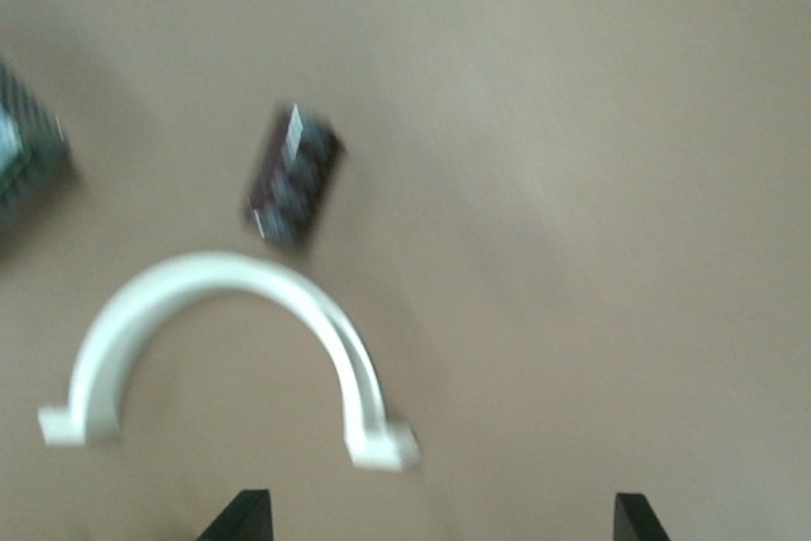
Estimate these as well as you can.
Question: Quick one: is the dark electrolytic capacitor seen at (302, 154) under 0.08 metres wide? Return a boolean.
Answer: true

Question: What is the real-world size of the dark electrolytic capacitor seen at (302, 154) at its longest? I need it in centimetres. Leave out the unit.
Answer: 6.4

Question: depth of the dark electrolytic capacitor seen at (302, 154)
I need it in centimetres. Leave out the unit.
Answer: 28.2

